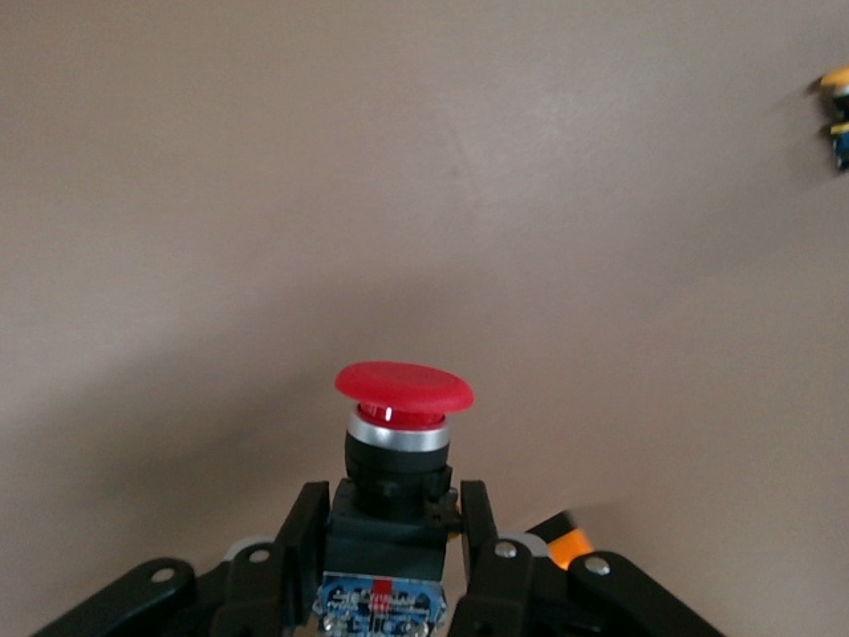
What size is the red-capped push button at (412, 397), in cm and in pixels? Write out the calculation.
True span ≈ 3.7 cm
Edge pixels: (336, 387), (469, 406)
Span in pixels = √((469 − 336)² + (406 − 387)²) = 134 px
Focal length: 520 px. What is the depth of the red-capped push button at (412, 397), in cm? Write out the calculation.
Depth = focal length × true span ÷ span in pixels = 520 × 3.7 ÷ 134 = 14.4 cm
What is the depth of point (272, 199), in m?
0.415
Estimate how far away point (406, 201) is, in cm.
41.7
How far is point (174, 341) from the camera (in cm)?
43.4
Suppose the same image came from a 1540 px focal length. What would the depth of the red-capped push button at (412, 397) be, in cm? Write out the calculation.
Depth = focal length × true span ÷ span in pixels = 1540 × 3.7 ÷ 134 = 42.5 cm
